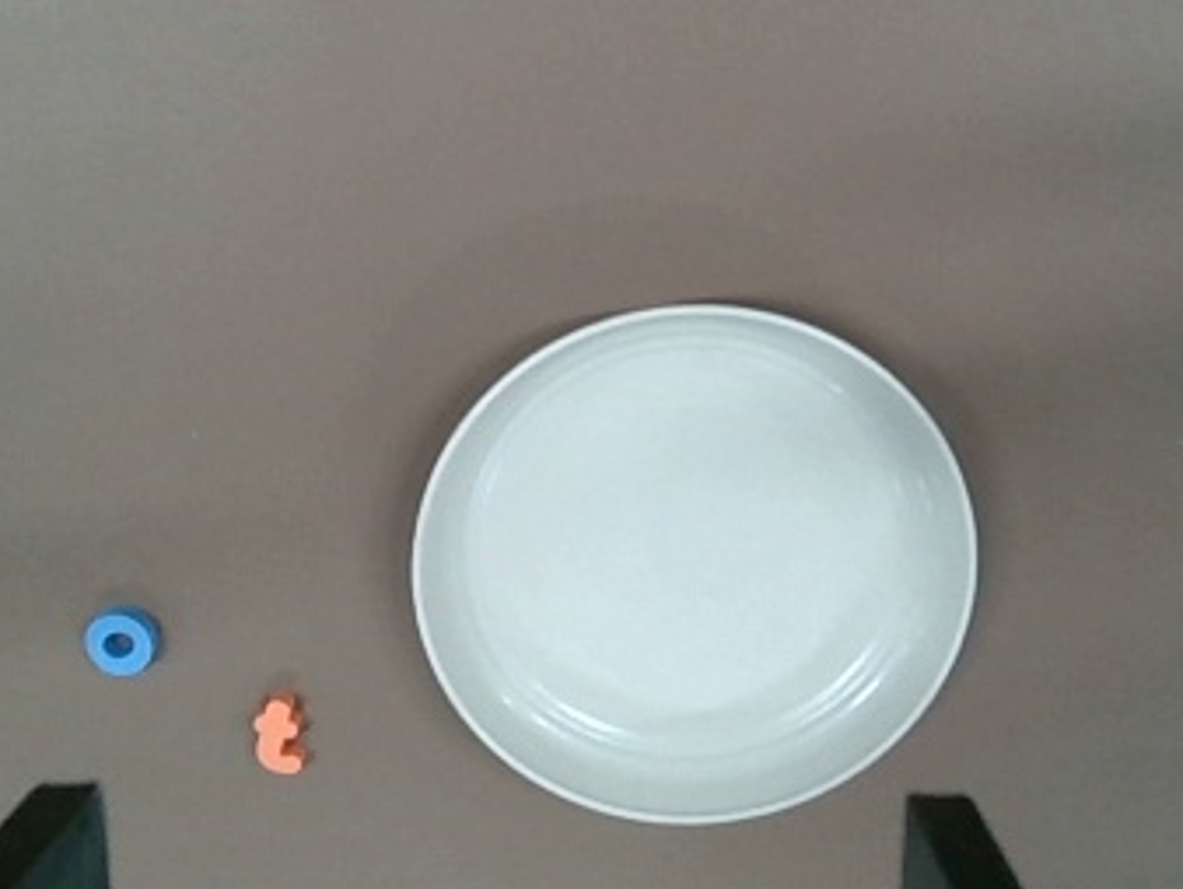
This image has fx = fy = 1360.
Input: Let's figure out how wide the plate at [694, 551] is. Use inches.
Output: The plate at [694, 551]: about 7.7 in.
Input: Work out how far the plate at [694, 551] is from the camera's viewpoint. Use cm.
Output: I'd estimate 49.5 cm.
